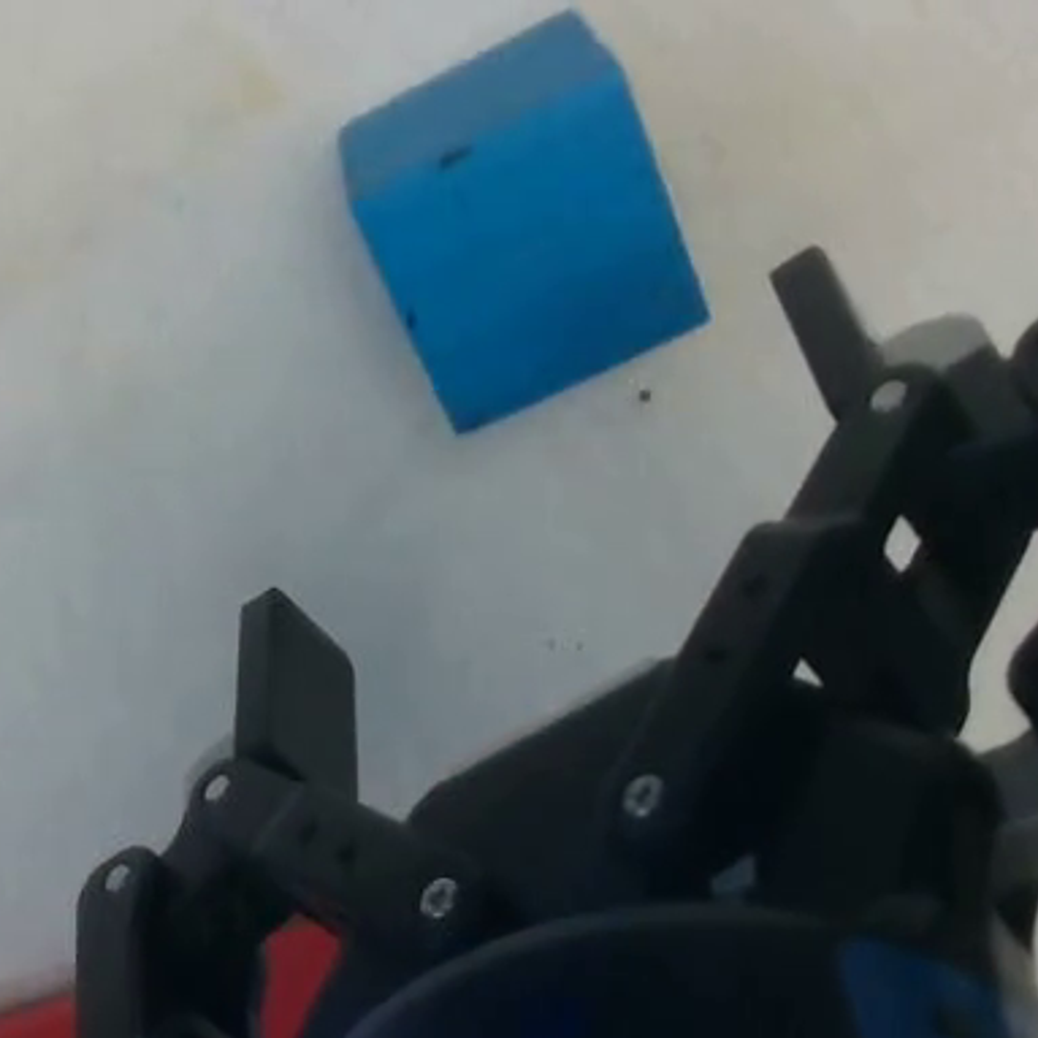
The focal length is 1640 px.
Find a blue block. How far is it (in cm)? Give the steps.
Location: (510, 204)
Opposite edges: (386, 284), (653, 159)
Span in pixels = sqrt((653 - 386)^2 + (284 - 159)^2) = 295 px
Actual span: about 4.7 cm
Distance = focal length * actual span / span in pixels = 1640 * 4.7 / 295 = 26.1 cm
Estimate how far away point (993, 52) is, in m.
0.315
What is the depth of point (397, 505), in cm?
36.5
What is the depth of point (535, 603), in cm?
37.9
